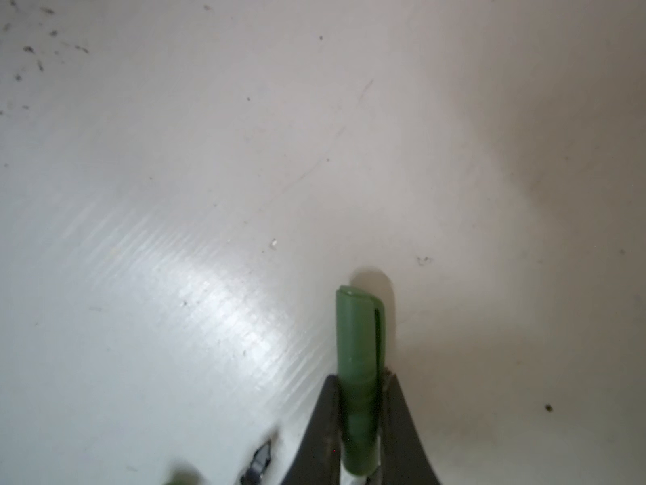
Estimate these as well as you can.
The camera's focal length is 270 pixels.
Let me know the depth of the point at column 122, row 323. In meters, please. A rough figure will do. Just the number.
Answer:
0.11
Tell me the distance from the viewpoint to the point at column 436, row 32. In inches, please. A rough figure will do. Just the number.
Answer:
3
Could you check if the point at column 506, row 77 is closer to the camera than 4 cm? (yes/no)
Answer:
no
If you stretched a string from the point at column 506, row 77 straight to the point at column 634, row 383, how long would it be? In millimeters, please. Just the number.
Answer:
115
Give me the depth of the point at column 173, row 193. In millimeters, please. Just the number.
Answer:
100
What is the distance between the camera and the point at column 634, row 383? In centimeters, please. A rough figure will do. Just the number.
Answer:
9
